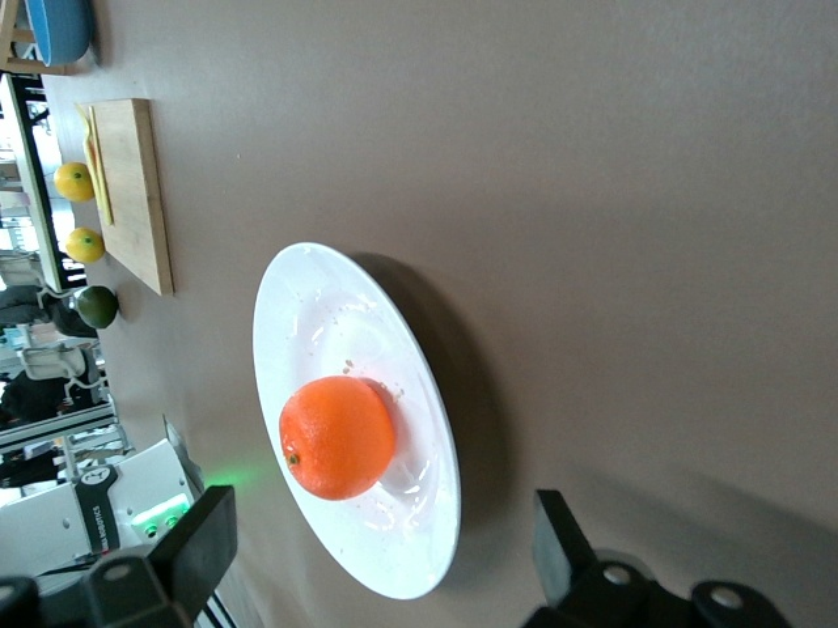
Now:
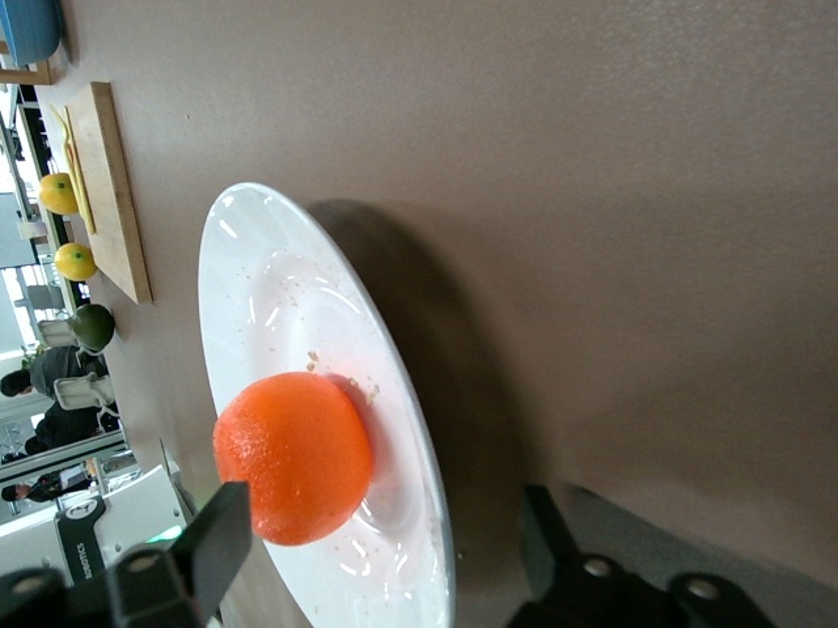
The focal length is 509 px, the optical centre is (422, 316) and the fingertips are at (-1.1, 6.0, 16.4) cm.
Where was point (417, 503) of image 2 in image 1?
[428, 473]
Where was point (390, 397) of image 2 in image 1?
[414, 399]
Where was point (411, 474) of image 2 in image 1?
[426, 453]
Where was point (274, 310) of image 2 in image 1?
[318, 327]
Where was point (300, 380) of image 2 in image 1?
[346, 382]
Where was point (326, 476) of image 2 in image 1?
[366, 452]
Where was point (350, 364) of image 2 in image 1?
[380, 372]
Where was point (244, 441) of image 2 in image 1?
[310, 426]
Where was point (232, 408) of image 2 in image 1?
[297, 402]
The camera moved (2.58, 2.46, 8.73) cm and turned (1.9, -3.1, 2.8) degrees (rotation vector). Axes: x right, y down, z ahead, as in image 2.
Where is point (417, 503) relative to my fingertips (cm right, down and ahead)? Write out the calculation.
Match in image 1: (428, 473)
Lens distortion: small
Corrected for the turn = (428, 473) rotated by (-1.9, 3.1, -2.8) degrees = (464, 491)
Parallax in x = 464 − 417 = 47 px
Pixels from centre = 464 − 422 = 42 px
Depth = (focal length × move right − pixels from centre × move ahead) ÷ parallax = (509 × 2.58 − 42 × 8.73) ÷ 47 = (1313.22 − 366.66) ÷ 47 = 946.56 ÷ 47 = 20.1 cm
Right of the camera = (x − centre x) × depth ÷ focal length = (417 − 422) × 20.1 ÷ 509 = -0.2 cm
Down from the camera = (y − centre y) × depth ÷ focal length = (503 − 316) × 20.1 ÷ 509 = 7.4 cm
From the fingertips = (right, down, depth) − fingertips = (-0.2, 7.4, 20.1) − (-1.1, 6.0, 16.4) = (0.9, 1.4, 3.7) cm
Between the fingers? no
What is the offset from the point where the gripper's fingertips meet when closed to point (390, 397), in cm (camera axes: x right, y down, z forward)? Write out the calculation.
Match in image 1: (414, 399)
Lens distortion: small
Corrected for the turn = (414, 399) rotated by (-1.9, 3.1, -2.8) degrees = (446, 416)
Parallax in x = 446 − 390 = 56 px
Pixels from centre = 446 − 422 = 24 px
Depth = (focal length × move right − pixels from centre × move ahead) ÷ parallax = (509 × 2.58 − 24 × 8.73) ÷ 56 = (1313.22 − 209.52) ÷ 56 = 1103.7 ÷ 56 = 19.7 cm
Right of the camera = (x − centre x) × depth ÷ focal length = (390 − 422) × 19.7 ÷ 509 = -1.2 cm
Down from the camera = (y − centre y) × depth ÷ focal length = (397 − 316) × 19.7 ÷ 509 = 3.1 cm
From the fingertips = (right, down, depth) − fingertips = (-1.2, 3.1, 19.7) − (-1.1, 6.0, 16.4) = (-0.1, -2.9, 3.3) cm
Between the fingers? no
